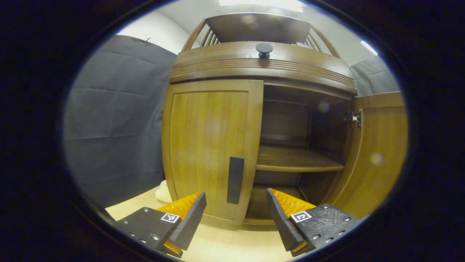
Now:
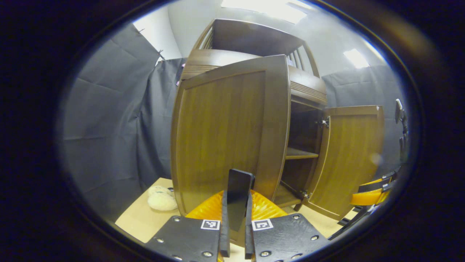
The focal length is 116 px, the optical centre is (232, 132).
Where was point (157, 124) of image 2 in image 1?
hidden
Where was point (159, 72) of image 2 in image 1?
hidden
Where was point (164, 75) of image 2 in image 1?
hidden
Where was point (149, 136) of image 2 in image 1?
hidden
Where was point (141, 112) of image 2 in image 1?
hidden
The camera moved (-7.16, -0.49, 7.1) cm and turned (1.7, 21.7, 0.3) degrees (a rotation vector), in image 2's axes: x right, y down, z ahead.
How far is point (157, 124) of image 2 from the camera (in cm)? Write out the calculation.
Match in image 1: hidden, so can't triangulate
Depth ≈ 57.9 cm
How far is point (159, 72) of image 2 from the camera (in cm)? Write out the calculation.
Match in image 1: hidden, so can't triangulate
Depth ≈ 61.5 cm
